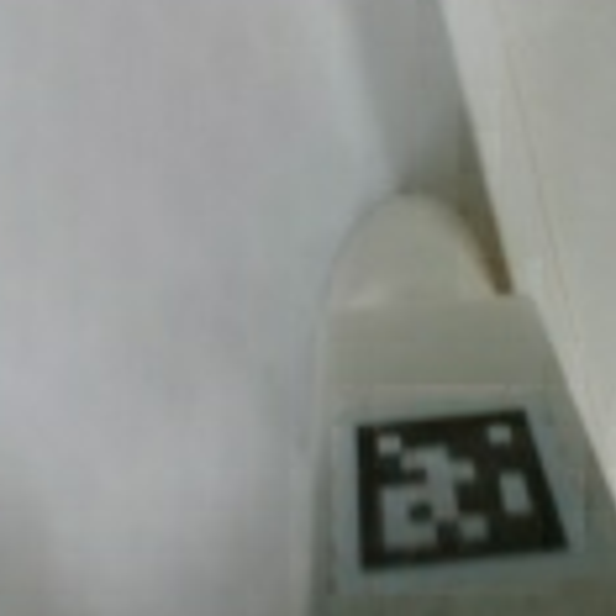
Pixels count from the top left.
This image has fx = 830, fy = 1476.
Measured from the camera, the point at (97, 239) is 15.6 cm away.
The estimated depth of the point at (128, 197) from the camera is 15.4 cm.
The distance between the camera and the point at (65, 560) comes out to 16.6 cm.
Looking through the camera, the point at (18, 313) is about 15.9 cm away.
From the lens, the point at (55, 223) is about 15.5 cm away.
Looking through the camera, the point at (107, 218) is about 15.5 cm away.
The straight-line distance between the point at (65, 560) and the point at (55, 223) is 3.7 cm.
